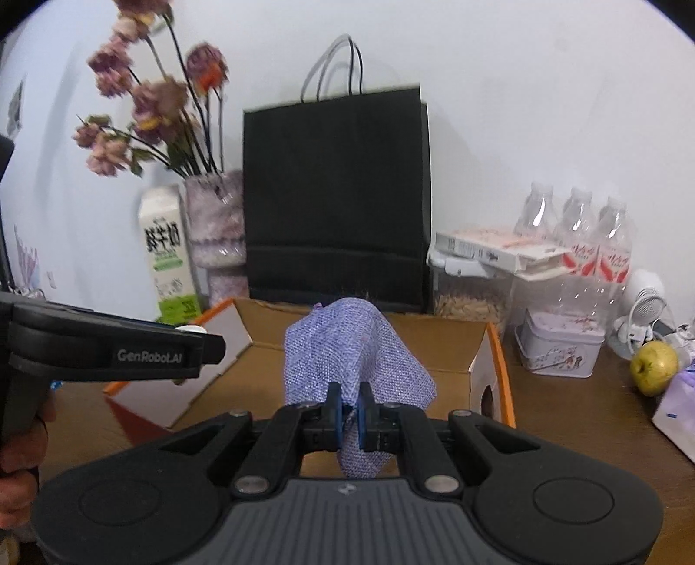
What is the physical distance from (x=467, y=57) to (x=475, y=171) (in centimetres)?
18.1

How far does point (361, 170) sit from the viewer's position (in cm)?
35.4

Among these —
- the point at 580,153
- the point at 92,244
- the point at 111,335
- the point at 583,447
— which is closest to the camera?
the point at 111,335

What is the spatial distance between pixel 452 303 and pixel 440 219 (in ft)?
0.462

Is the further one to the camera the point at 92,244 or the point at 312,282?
the point at 92,244

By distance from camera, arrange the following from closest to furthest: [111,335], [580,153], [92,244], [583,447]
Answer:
[111,335] < [583,447] < [580,153] < [92,244]

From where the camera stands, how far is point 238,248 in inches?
18.28

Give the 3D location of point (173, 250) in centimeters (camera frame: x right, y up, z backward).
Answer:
(-28.2, 10.2, -46.2)

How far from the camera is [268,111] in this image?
364 mm

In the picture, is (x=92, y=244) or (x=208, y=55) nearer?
(x=208, y=55)

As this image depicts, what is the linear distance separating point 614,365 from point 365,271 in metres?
0.386

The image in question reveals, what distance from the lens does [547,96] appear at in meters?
0.315

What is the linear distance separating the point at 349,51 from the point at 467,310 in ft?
1.403

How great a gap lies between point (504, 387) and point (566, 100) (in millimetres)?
417

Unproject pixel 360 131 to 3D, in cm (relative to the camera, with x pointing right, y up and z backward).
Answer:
(1.4, 21.3, -33.4)

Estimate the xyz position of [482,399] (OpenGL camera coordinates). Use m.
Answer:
(0.126, -0.080, -0.277)

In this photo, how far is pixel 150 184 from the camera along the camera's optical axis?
61.2 cm

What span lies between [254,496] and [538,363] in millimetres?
385

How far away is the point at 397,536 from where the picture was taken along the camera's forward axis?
1.66 inches

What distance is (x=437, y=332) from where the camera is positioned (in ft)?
1.155

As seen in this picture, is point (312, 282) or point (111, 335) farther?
point (312, 282)

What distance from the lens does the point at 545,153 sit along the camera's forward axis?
35.6 cm

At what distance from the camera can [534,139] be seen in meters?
0.354
